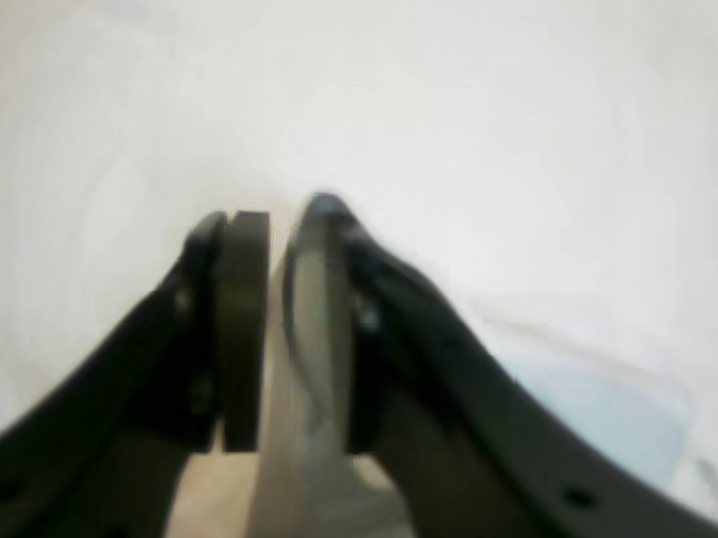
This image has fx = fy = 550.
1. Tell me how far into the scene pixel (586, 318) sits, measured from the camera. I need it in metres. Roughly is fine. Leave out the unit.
0.15
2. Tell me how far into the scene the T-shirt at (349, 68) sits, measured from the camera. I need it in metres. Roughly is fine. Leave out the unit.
0.19
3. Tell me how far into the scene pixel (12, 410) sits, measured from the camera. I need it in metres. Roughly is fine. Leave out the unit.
0.22
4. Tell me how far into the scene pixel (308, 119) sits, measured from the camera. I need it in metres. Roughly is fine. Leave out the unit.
0.19
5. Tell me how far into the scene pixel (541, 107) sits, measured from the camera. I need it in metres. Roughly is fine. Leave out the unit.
0.17
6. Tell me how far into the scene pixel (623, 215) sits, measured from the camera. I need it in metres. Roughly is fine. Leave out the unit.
0.15
